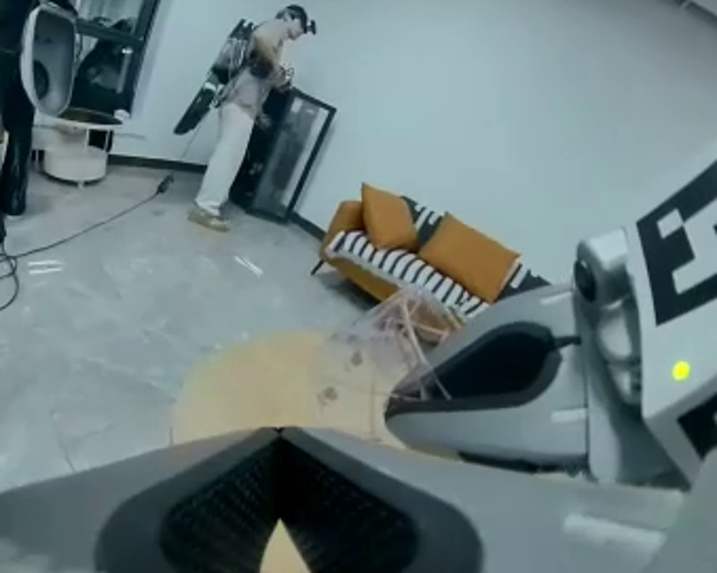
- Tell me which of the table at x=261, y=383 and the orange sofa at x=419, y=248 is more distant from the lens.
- the orange sofa
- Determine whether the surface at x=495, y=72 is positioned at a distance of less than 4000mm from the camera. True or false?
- true
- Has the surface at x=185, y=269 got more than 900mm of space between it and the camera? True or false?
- true
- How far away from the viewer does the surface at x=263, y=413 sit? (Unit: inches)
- 17.5in
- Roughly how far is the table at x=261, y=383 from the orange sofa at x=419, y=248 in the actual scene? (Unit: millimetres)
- 1654mm
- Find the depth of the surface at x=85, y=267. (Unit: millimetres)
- 991mm
